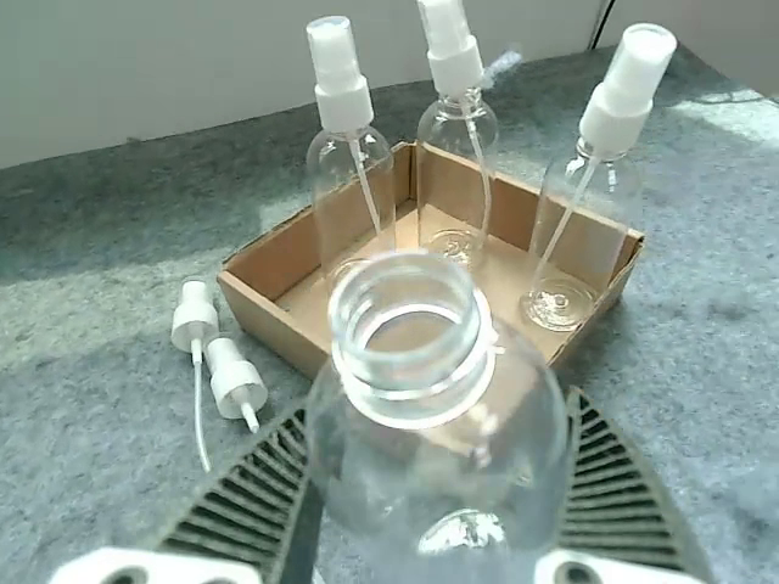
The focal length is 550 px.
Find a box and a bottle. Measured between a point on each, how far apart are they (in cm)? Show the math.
Box: pixel (274, 288), depth: about 30.7 cm
Bottle: pixel (593, 181), depth: about 22.6 cm
Offset across the image: about 15.7 cm
Depth offset = 30.7 - 22.6 = 8.1 cm
Straight-line distance = sqrt(offset across the image^2 + depth offset^2) = sqrt(15.7^2 + 8.1^2) = 17.7 cm
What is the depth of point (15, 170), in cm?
41.4
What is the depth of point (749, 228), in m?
0.344
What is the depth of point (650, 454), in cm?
24.2
